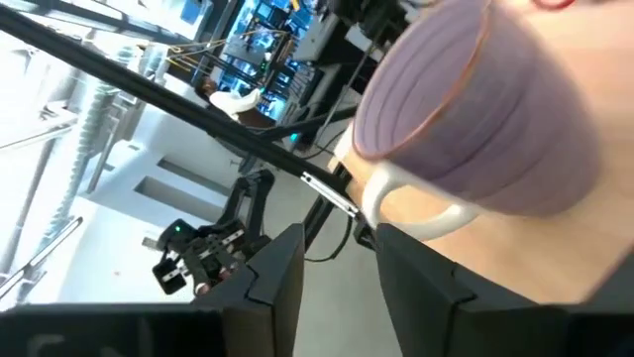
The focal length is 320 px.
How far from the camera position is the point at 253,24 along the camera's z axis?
363.6 centimetres

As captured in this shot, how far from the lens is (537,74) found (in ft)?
0.41

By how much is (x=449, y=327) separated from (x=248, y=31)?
4085mm

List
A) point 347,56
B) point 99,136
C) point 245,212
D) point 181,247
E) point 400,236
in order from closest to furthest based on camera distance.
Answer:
point 400,236 < point 181,247 < point 245,212 < point 347,56 < point 99,136

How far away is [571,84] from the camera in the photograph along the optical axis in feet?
0.46

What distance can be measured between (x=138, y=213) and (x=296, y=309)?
4.84 meters

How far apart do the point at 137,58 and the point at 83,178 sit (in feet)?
5.56

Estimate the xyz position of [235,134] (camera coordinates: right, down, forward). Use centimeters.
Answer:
(-16.2, -9.3, 64.9)

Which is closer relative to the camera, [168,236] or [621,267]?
[621,267]

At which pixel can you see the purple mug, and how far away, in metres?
(475, 129), 0.121 metres

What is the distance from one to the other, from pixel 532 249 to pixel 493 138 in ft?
0.26

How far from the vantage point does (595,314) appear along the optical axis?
3.6cm

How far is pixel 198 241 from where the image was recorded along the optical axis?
632mm

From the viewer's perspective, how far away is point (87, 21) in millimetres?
2195

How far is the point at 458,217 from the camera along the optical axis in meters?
0.18

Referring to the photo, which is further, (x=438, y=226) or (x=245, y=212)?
(x=245, y=212)

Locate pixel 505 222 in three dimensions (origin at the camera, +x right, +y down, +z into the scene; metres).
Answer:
(0.110, 0.024, 0.184)

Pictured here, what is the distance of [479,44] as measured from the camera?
0.367 feet
